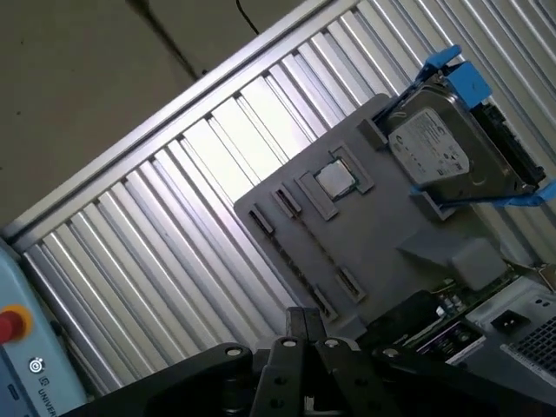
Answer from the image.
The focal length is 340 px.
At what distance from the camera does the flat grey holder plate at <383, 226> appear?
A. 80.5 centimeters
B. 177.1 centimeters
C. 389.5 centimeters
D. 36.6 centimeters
D
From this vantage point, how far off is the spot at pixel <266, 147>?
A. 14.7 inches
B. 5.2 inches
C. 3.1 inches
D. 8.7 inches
A
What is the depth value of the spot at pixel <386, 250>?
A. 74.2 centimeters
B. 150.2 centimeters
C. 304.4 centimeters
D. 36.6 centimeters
D
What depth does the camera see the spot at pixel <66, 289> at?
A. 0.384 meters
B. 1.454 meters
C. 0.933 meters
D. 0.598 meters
A
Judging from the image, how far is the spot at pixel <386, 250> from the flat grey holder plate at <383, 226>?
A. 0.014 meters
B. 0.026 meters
B
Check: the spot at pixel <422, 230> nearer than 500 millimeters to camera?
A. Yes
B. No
A
